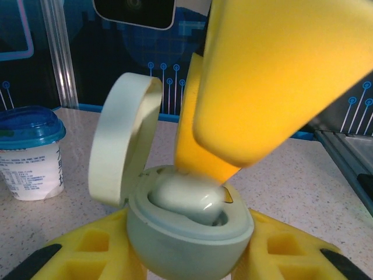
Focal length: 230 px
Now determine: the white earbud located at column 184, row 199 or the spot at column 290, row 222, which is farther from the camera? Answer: The spot at column 290, row 222
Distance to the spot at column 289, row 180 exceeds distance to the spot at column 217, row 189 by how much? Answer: 310 millimeters
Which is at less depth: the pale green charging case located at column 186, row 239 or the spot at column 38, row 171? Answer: The pale green charging case located at column 186, row 239
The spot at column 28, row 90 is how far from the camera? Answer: 592 millimeters
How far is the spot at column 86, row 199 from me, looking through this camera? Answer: 320 millimeters
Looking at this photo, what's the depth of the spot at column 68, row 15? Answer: 617 millimeters
